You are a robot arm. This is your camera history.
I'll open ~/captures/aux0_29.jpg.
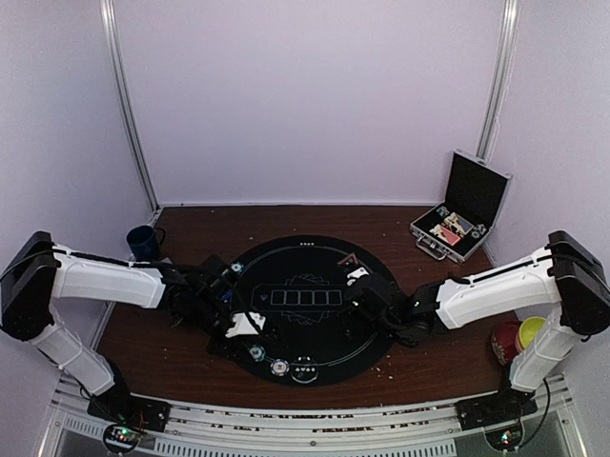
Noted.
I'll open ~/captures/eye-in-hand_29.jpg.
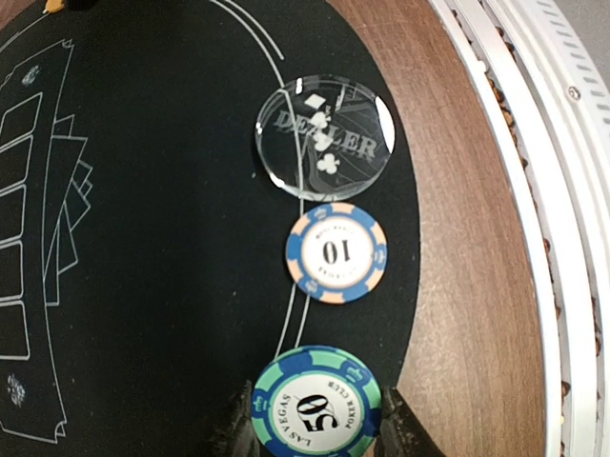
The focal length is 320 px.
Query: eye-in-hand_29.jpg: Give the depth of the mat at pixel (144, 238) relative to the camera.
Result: Around 134 millimeters.
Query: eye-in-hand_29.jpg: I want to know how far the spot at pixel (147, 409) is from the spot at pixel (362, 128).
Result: Around 162 millimeters.
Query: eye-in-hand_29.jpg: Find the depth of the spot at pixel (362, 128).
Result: Around 136 millimeters.
